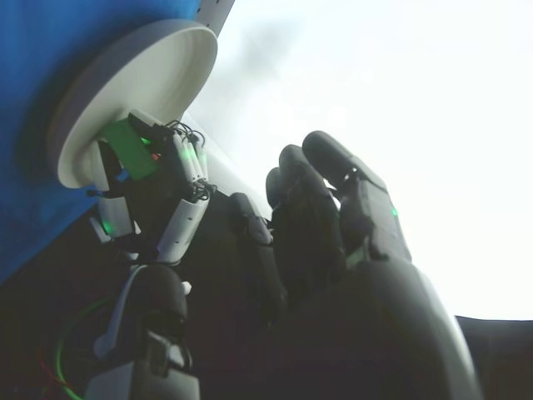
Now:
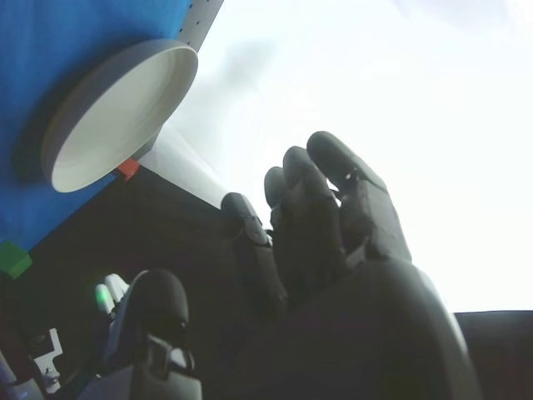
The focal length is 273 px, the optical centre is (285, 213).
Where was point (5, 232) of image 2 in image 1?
[15, 228]
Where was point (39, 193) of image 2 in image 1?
[47, 190]
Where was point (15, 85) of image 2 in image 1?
[5, 70]
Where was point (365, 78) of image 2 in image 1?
[404, 64]
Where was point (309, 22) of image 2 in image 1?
out of view
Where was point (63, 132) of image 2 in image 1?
[65, 125]
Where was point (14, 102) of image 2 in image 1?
[7, 90]
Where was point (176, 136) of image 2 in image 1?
[196, 127]
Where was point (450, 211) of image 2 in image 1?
[491, 215]
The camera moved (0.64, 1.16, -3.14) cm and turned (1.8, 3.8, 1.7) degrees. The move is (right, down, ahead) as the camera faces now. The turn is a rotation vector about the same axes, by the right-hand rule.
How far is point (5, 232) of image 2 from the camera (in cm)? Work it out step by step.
In image 1: (15, 228)
Lens distortion: too large to triangulate
Depth ≈ 29.3 cm
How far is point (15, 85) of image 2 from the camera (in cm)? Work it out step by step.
In image 1: (5, 70)
Lens distortion: too large to triangulate
Depth ≈ 16.5 cm
